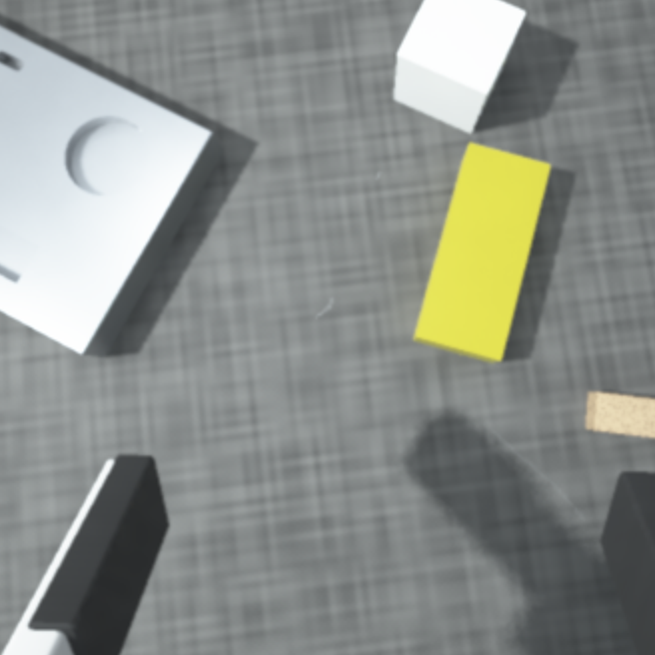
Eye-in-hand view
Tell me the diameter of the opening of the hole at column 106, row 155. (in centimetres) Roughly 3.0 cm.
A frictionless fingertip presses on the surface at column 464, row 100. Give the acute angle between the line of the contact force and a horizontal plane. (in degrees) Roughly 0 deg.
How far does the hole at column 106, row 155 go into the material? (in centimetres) Roughly 0.5 cm.
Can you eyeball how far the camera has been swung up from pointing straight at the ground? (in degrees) Roughly 7 deg.
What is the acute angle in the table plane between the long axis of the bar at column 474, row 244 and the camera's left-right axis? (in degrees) Roughly 74 deg.
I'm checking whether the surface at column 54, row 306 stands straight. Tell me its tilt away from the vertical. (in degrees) Roughly 90 deg.
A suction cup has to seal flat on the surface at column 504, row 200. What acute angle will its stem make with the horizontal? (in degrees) Roughly 90 deg.
